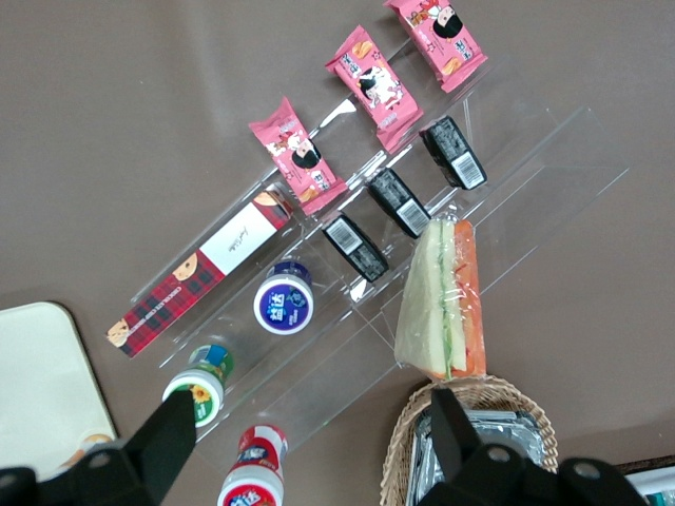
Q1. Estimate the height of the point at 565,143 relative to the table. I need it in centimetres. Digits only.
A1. 0.0

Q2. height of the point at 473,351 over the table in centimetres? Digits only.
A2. 24.1

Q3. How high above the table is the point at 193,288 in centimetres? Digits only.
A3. 10.3

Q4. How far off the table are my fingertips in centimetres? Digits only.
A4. 39.2

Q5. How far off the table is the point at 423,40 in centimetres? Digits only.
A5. 6.8

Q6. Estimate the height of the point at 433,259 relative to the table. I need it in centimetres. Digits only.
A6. 19.0

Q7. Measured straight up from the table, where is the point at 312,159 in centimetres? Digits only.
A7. 6.8

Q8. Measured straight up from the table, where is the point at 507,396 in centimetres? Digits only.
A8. 3.7

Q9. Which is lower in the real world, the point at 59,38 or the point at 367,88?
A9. point at 59,38

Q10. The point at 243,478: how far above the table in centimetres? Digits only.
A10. 23.1

